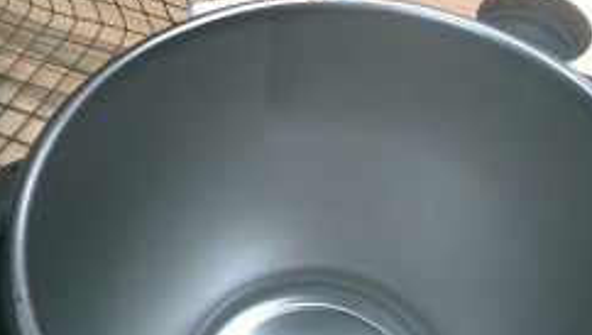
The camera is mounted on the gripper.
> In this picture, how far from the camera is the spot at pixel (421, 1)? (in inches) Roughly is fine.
Roughly 10 in
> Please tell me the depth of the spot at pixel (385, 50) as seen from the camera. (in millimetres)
Roughly 94 mm
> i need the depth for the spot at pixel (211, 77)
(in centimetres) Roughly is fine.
Roughly 9 cm
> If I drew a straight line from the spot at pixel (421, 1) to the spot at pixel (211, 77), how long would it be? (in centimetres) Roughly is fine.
Roughly 19 cm
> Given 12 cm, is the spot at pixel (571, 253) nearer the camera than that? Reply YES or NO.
YES
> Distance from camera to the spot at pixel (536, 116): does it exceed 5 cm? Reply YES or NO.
YES
